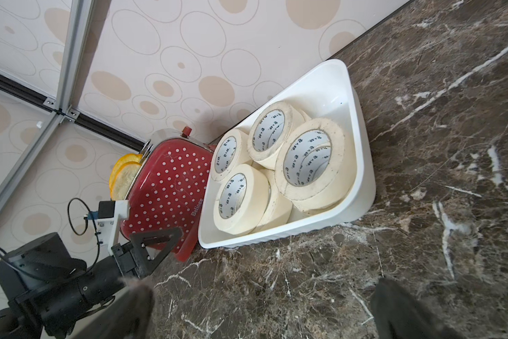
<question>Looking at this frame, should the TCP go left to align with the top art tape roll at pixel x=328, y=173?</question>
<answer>Nope</answer>
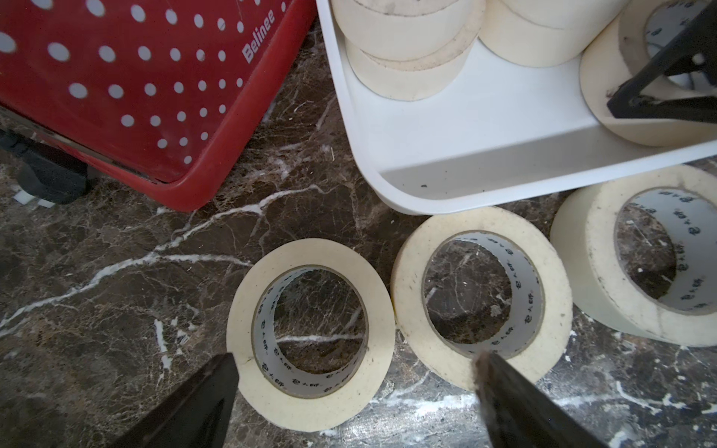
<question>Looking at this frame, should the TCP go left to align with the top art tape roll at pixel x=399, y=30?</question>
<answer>Nope</answer>
